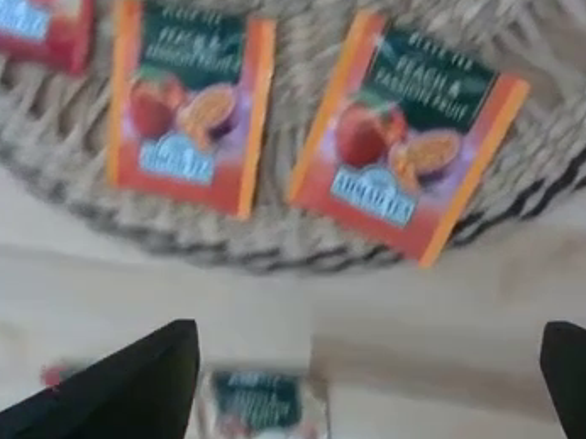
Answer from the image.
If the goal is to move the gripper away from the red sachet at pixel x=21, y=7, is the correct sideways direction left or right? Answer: right
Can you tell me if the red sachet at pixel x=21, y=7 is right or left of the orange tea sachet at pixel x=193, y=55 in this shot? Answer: left
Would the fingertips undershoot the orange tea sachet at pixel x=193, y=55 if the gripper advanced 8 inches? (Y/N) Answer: N
